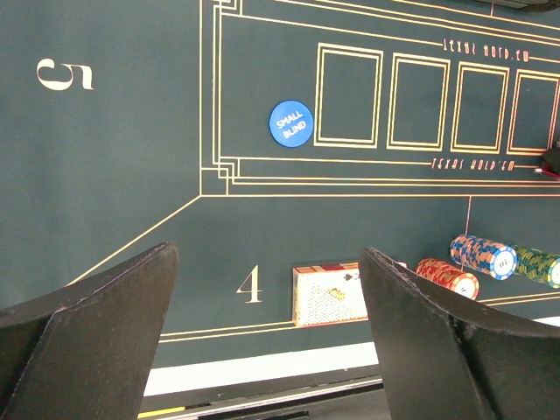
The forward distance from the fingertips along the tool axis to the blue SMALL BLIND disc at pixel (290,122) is 0.225m.
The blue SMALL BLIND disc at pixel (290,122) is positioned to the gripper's right.
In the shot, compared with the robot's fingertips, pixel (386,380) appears lower.
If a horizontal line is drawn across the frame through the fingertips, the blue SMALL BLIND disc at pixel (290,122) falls above it.
